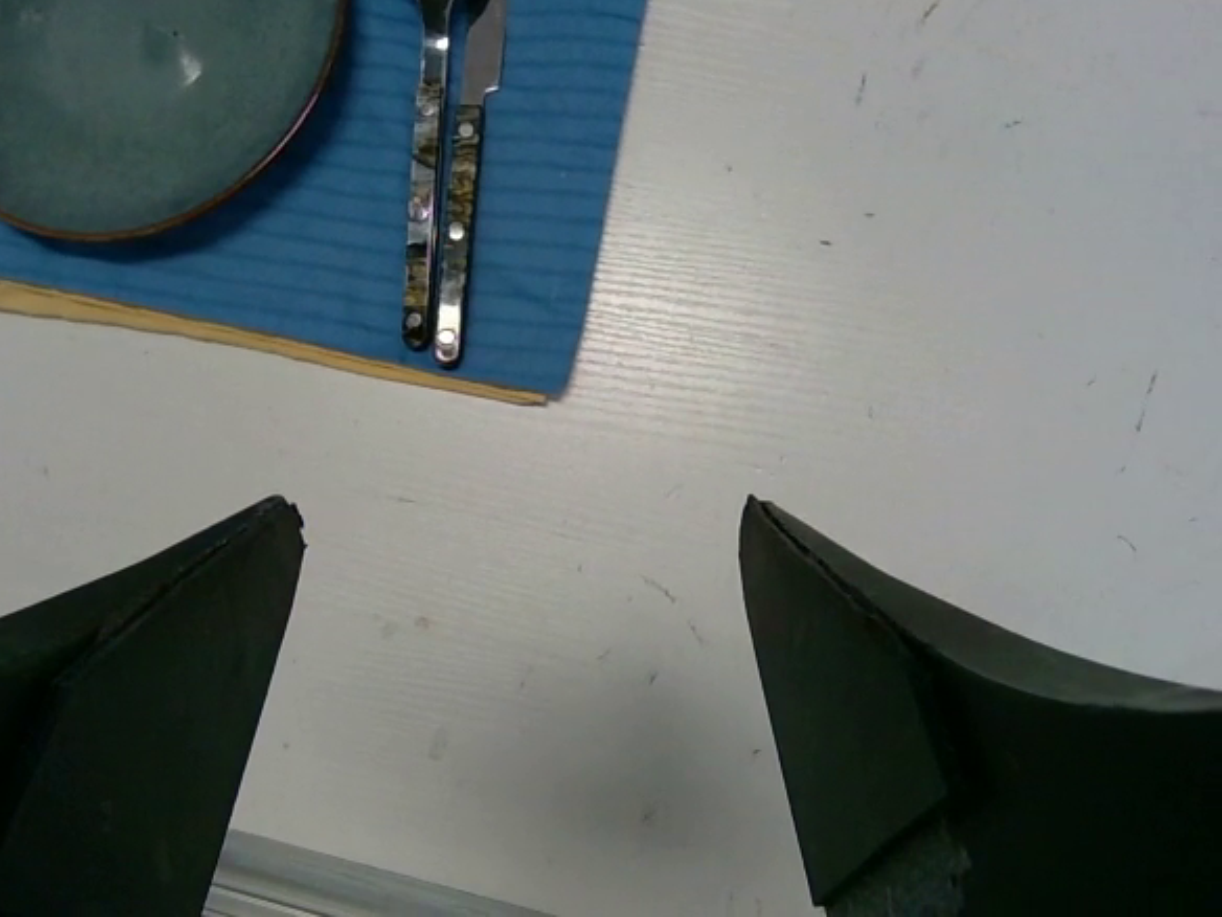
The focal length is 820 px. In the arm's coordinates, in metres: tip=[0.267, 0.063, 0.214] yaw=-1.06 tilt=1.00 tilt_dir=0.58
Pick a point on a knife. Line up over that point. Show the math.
Knife: at (484, 49)
Going straight down, the gripper lands at: (591, 517)
Offset right in the picture ≈ -0.047 m
Offset up in the picture ≈ 0.205 m
Picture right, in the arm's axes = (cos(yaw), sin(yaw)) = (cos(-1.06), sin(-1.06)) = (0.489, -0.872)
Picture up, in the arm's axes = (-sin(yaw), cos(yaw)) = (0.872, 0.489)
Move = offset right × picture right + offset up × picture up = -0.047 × (0.489, -0.872) + 0.205 × (0.872, 0.489) = (0.156, 0.141) m
Target = tip + move = (0.267, 0.063) + (0.156, 0.141) = (0.423, 0.204) m
Distance to move = √(0.156² + 0.141²) = 0.210 m
Lined up before the move (within 0.02 m)? 0.210 ≥ 0.02, so no
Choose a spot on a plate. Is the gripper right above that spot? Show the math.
Plate: at (107, 68)
Going straight down, the gripper lands at: (591, 517)
Offset right in the picture ≈ -0.222 m
Offset up in the picture ≈ 0.205 m
Picture right, in the arm's axes = (cos(yaw), sin(yaw)) = (cos(-1.06), sin(-1.06)) = (0.489, -0.872)
Picture up, in the arm's axes = (-sin(yaw), cos(yaw)) = (0.872, 0.489)
Move = offset right × picture right + offset up × picture up = -0.222 × (0.489, -0.872) + 0.205 × (0.872, 0.489) = (0.070, 0.294) m
Target = tip + move = (0.267, 0.063) + (0.070, 0.294) = (0.337, 0.357) m
Distance to move = √(0.070² + 0.294²) = 0.302 m
Lined up (within 0.02 m)? 0.302 ≥ 0.02, so no
